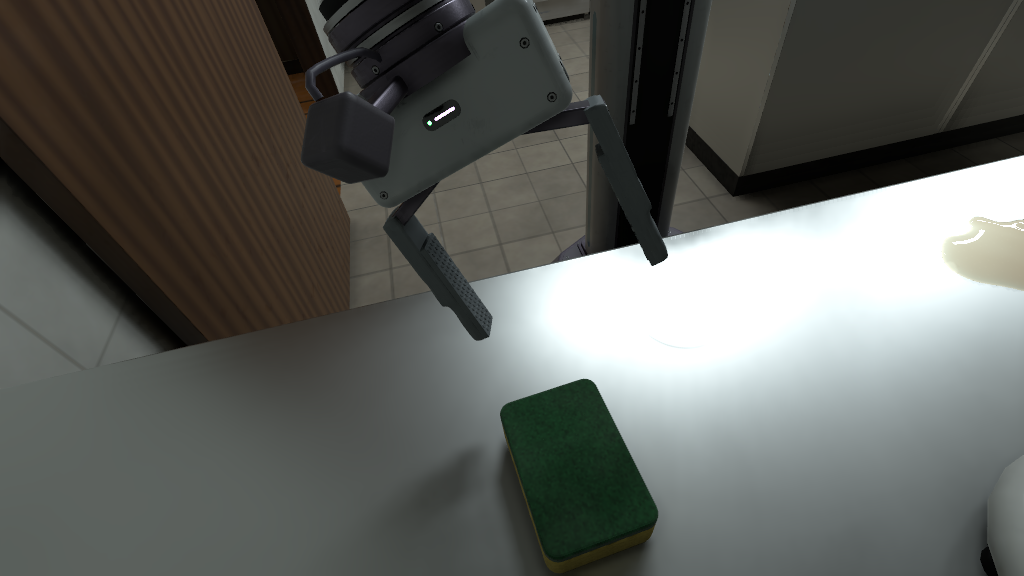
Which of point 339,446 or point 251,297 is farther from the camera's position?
point 251,297

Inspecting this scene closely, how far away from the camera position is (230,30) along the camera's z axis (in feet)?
3.686

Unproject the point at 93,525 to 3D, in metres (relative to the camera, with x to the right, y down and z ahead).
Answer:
(-0.270, 0.153, 0.314)

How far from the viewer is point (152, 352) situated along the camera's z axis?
26.65 inches

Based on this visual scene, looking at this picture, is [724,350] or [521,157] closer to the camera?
[724,350]

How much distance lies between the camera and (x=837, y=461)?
29.8 cm

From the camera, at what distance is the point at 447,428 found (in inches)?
13.26

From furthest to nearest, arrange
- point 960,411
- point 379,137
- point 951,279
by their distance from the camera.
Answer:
point 951,279
point 960,411
point 379,137

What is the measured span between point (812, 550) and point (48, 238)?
2.524ft

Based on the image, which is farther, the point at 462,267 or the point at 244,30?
the point at 462,267

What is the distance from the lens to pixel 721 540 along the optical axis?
275mm

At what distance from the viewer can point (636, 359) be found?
1.181 feet

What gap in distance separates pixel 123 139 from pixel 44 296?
0.789ft

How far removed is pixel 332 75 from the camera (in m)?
2.512

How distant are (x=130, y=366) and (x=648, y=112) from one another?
3.004 feet

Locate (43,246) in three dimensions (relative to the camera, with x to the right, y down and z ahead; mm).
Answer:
(-520, -46, 540)

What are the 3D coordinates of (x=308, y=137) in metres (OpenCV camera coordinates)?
(-0.071, -0.053, 0.170)

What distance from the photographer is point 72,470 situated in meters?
0.342

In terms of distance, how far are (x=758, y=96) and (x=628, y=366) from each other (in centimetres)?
154.2

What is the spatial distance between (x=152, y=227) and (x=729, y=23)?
5.684 feet

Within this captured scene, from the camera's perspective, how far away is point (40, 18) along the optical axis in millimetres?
552

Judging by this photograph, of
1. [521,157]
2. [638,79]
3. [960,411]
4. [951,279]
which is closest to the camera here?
[960,411]

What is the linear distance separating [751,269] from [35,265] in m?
0.724
